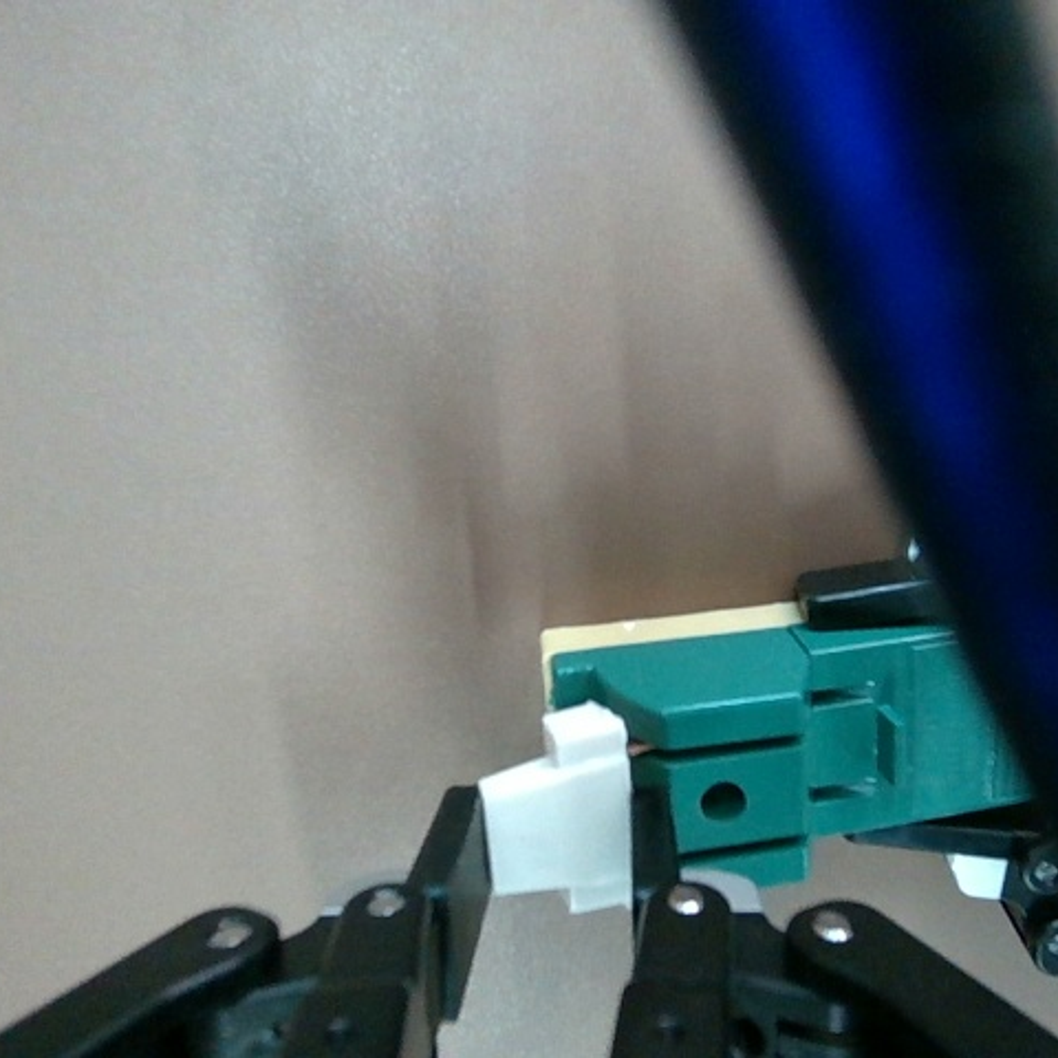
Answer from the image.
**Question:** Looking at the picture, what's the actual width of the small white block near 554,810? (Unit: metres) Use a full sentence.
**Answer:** The small white block near 554,810 is approximately 0.026 m in width.

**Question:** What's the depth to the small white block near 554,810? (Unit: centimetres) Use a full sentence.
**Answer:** The camera is separated from the small white block near 554,810 by 15.3 cm.

